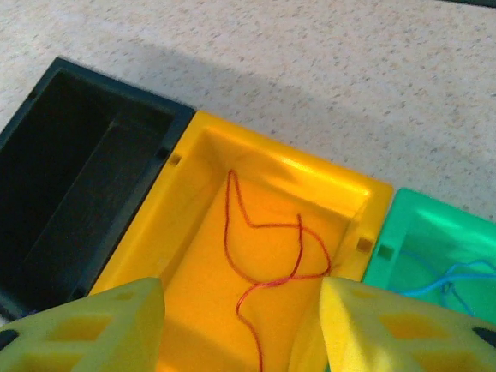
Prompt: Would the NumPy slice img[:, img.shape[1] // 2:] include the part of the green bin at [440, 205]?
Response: Yes

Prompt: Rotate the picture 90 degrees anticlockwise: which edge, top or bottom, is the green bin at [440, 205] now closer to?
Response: Top

